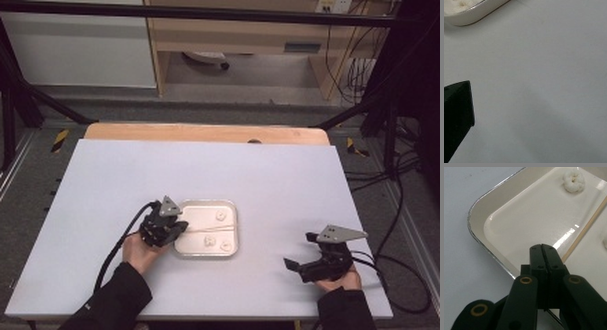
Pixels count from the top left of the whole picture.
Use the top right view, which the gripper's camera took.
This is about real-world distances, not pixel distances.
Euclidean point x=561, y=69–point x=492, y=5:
0.101 m
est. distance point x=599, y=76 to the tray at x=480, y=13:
0.126 m
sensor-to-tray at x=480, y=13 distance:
0.188 m
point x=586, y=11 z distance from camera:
0.170 m
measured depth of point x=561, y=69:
0.141 m
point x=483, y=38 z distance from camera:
0.180 m
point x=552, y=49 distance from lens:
0.153 m
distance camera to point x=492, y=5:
0.191 m
